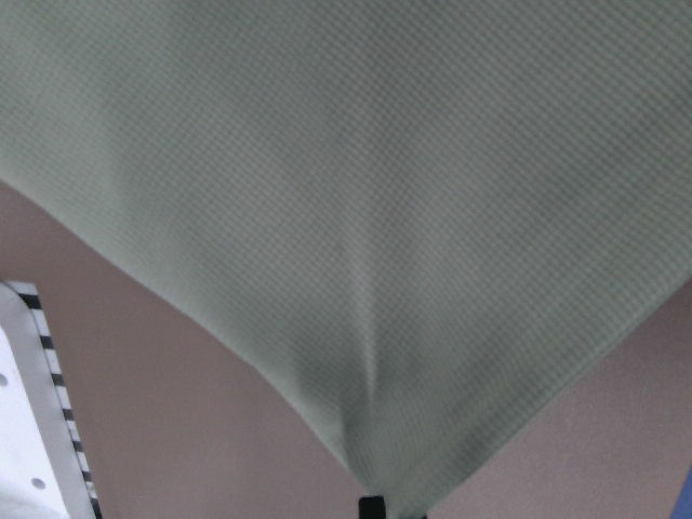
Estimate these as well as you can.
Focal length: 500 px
<question>How much distance separates the camera from pixel x=496, y=407, in inches? Return JSON.</question>
<answer>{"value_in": 6}</answer>
<question>What's farther from the viewpoint: pixel x=440, y=290 or pixel x=24, y=242? Return JSON.</question>
<answer>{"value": "pixel x=24, y=242"}</answer>
<question>How far does pixel x=496, y=407 sit from pixel x=491, y=143, in inches? Return JSON.</question>
<answer>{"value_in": 3}</answer>
<question>Can you measure pixel x=147, y=75 to pixel x=255, y=295, in inches? Return JSON.</question>
<answer>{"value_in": 3}</answer>
<question>Need depth of pixel x=255, y=295 from the camera. (Unit: inches) Return JSON.</question>
<answer>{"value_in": 6}</answer>
<question>Work out how far pixel x=667, y=337 is from the camera's viewpoint. (Unit: inches) Return JSON.</question>
<answer>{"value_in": 6}</answer>
